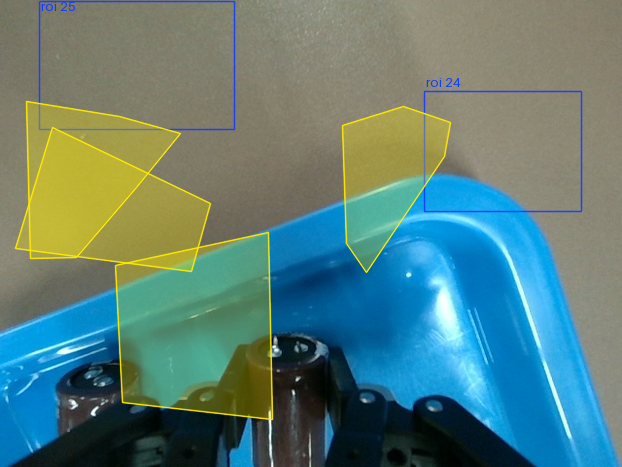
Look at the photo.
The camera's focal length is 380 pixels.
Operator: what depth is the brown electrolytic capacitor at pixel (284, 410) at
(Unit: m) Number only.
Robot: 0.134
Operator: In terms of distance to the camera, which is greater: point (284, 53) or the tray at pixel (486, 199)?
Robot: point (284, 53)
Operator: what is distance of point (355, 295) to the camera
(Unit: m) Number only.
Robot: 0.149
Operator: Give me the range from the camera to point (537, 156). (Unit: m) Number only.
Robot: 0.135
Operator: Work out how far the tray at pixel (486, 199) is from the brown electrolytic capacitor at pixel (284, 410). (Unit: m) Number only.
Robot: 0.098
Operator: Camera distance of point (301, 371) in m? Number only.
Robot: 0.132
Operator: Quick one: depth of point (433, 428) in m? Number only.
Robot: 0.101
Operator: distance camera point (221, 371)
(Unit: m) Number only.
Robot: 0.162
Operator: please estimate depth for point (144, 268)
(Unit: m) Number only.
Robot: 0.162
